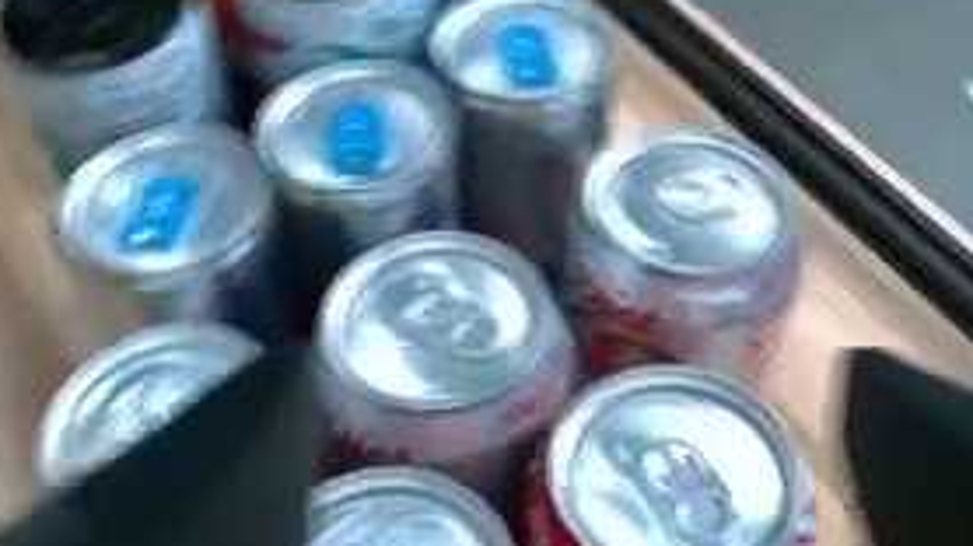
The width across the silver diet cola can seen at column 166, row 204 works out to 2.0 inches.
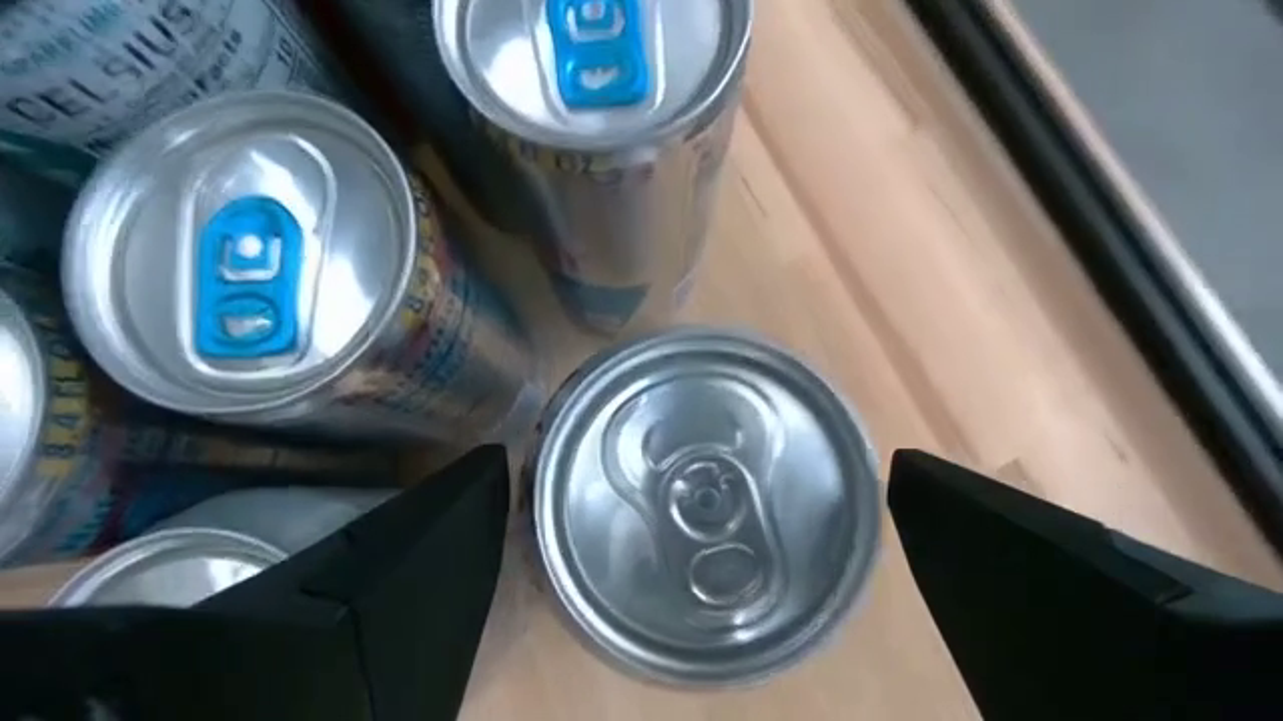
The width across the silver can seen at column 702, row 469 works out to 2.1 inches.
